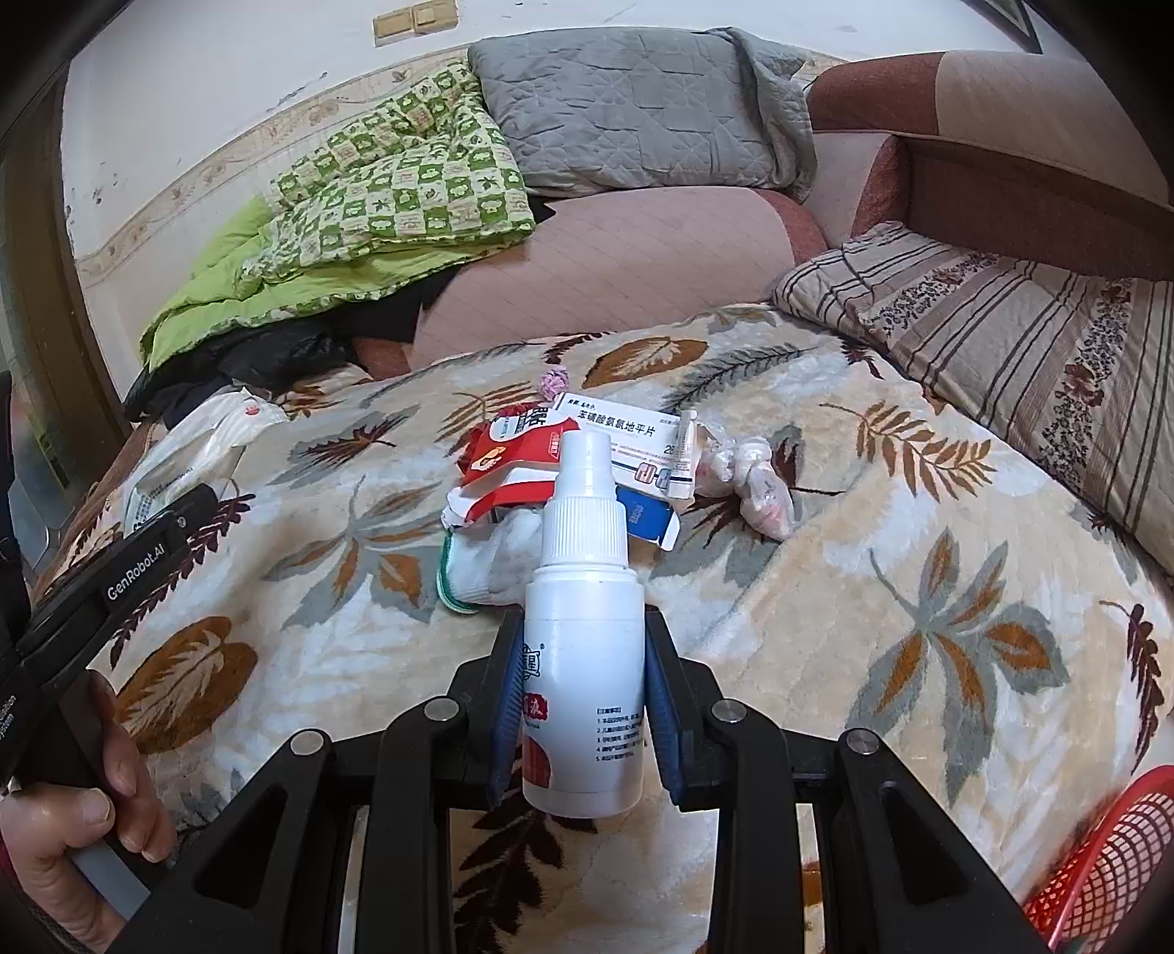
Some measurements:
Operator: To pick up the white spray bottle at <582, 646>, how wide is it across? (Unit: cm) Leave out the unit.
Robot: 2.8
Operator: What distance separates the white medicine box at <624, 441> from the white sock-like cloth at <498, 555>? (Unit: cm) Leave out the unit.
Robot: 11.1
Operator: what is distance of the white medicine box at <624, 441> to the camera
(Unit: cm) Leave out the unit.
Robot: 27.5
